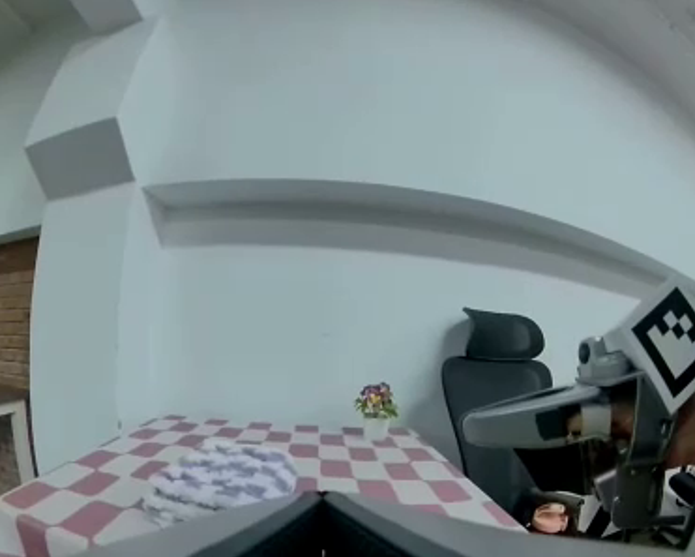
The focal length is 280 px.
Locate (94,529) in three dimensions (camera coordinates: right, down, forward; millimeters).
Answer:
(-313, 287, 173)

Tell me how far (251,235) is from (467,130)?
0.777 meters

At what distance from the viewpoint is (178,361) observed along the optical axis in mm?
746

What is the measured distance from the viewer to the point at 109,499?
243mm

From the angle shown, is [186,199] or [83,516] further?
[186,199]

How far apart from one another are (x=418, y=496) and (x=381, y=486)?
70 millimetres

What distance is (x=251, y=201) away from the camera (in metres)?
0.905

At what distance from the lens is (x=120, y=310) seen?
2.126 ft

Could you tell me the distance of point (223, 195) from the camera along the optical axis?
883 millimetres

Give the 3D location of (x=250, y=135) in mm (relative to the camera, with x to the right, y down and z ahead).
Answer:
(-267, -421, 784)

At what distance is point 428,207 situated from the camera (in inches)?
38.13

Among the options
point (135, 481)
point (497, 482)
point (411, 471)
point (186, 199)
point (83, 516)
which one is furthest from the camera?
point (186, 199)

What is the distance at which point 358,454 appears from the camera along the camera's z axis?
1.830 feet

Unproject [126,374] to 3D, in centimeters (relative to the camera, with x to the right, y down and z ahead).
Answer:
(-63.3, 24.2, 63.3)

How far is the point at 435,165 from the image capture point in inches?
33.50

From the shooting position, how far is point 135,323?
70.4 centimetres

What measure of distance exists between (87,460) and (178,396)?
0.387 meters

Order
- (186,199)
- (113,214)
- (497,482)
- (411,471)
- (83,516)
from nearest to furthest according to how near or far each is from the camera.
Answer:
1. (83,516)
2. (411,471)
3. (497,482)
4. (113,214)
5. (186,199)

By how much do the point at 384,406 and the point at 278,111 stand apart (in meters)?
0.895

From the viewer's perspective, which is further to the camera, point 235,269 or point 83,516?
point 235,269

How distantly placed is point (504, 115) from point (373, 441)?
1.192 metres

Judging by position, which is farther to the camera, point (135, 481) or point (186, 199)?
point (186, 199)

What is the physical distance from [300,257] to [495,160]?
711 mm
